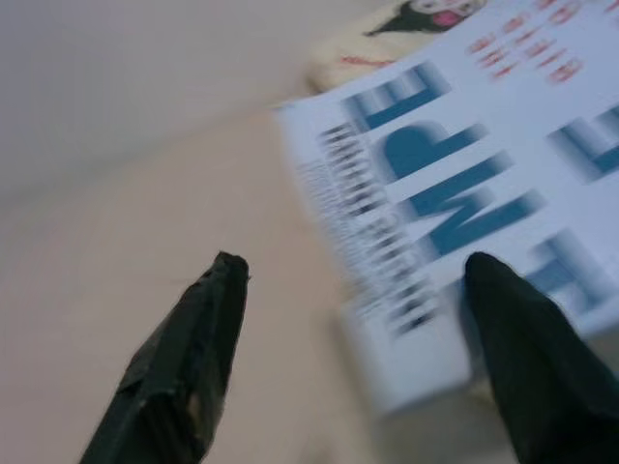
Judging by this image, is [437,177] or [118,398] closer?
[118,398]

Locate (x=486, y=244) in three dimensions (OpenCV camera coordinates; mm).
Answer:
(49, 4, 113)

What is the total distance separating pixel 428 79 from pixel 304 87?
700 millimetres

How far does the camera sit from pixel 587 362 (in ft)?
0.221

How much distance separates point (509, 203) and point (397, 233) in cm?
3.5

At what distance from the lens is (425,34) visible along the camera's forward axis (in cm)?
66.1

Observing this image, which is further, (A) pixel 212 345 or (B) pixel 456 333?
(B) pixel 456 333

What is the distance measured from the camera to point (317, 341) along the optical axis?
31.9cm

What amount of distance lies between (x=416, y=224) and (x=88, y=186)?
820 millimetres

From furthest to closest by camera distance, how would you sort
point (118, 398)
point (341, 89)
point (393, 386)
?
1. point (341, 89)
2. point (393, 386)
3. point (118, 398)

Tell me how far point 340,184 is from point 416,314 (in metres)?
0.053

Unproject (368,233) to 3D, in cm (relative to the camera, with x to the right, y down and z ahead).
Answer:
(1.7, 0.1, 12.4)

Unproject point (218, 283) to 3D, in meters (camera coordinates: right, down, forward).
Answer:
(-0.021, 0.011, 0.087)

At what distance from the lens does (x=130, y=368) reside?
0.069m

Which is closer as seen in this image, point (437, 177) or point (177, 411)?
point (177, 411)

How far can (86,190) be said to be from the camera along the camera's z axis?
2.526ft

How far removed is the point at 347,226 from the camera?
0.127m

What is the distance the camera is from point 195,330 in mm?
74

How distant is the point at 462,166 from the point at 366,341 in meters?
0.066

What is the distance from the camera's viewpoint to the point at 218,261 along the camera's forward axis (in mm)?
103

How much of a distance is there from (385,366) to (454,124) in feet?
0.292

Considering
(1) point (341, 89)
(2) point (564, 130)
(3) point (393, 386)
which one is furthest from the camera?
(1) point (341, 89)

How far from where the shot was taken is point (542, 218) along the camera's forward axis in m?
0.113
